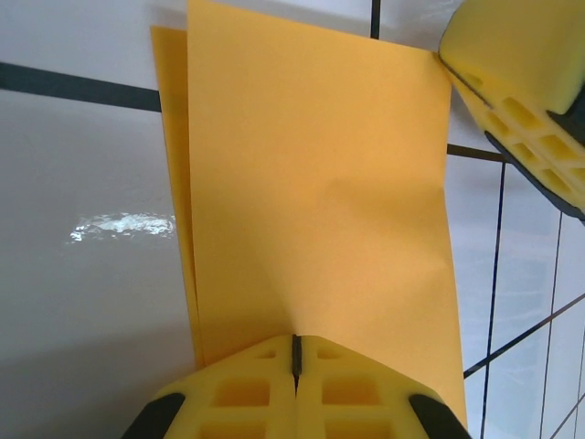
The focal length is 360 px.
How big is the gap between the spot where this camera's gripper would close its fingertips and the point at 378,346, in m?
0.038

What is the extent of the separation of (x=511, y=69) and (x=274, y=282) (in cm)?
7.3

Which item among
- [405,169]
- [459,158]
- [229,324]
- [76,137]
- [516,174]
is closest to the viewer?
[76,137]

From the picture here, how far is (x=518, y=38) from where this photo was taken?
79 millimetres

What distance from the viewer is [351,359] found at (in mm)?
76

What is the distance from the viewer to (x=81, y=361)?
0.064m

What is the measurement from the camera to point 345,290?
0.106 meters

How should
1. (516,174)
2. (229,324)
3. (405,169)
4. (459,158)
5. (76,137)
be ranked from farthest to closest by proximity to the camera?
(516,174) > (459,158) > (405,169) > (229,324) > (76,137)

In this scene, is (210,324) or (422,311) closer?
(210,324)

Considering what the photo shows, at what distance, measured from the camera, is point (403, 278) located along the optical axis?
0.122m

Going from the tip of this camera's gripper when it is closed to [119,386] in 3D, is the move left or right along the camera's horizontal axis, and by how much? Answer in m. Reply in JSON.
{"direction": "left", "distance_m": 0.034}

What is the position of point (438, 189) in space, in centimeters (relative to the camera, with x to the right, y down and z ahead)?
(5.3, -1.2, 13.0)

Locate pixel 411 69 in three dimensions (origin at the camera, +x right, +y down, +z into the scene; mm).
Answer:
(38, -47, 113)

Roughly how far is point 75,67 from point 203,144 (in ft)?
0.084

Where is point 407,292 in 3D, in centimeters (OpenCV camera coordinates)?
(4.0, 2.4, 12.5)

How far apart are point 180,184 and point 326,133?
42 mm

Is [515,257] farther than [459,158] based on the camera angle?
Yes

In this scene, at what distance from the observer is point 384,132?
10.8 cm

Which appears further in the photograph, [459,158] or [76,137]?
[459,158]

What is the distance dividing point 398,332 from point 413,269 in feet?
0.074

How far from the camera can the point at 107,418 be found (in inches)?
2.69

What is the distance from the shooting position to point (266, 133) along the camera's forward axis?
8.4 centimetres

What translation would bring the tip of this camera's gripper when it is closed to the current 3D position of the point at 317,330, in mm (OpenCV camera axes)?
(6, -4, 7)

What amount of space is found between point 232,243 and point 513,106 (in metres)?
0.077

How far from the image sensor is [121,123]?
6.5 cm

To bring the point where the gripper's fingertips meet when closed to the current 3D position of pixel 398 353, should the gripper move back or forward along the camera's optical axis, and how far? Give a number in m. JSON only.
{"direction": "forward", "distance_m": 0.032}
